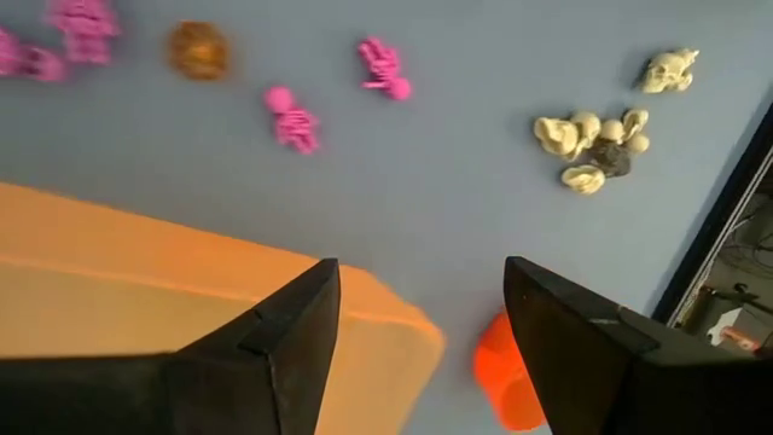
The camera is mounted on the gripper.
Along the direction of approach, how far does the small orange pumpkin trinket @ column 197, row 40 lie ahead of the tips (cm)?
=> 7.6 centimeters
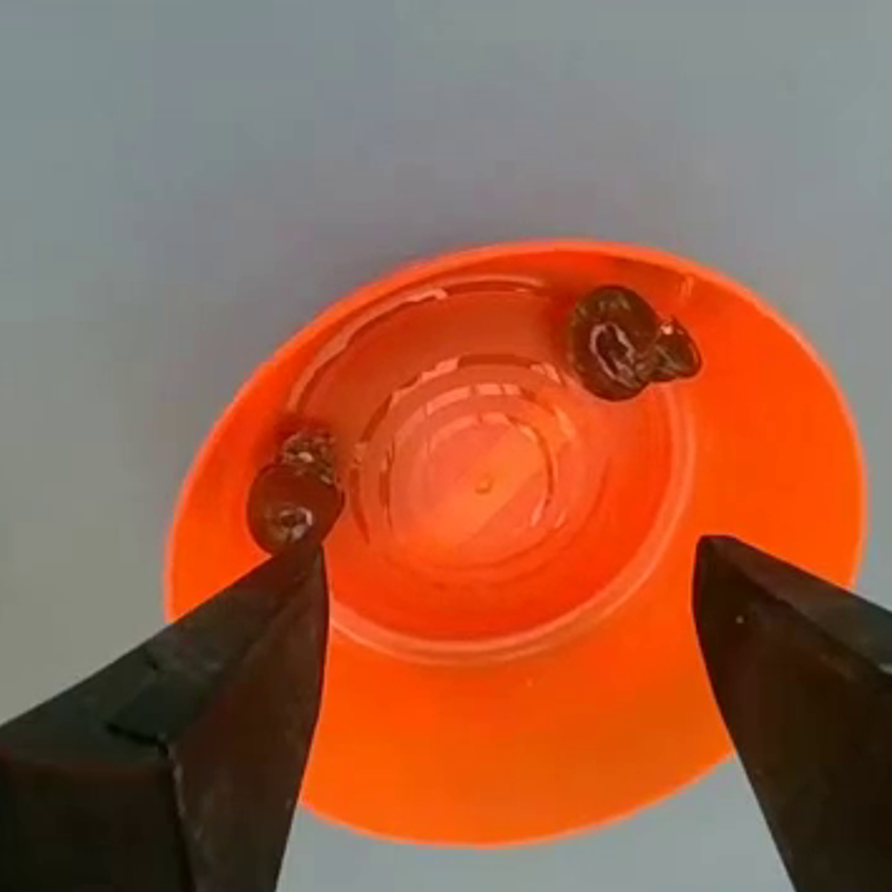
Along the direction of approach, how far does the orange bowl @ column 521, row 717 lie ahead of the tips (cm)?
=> 5.1 centimeters
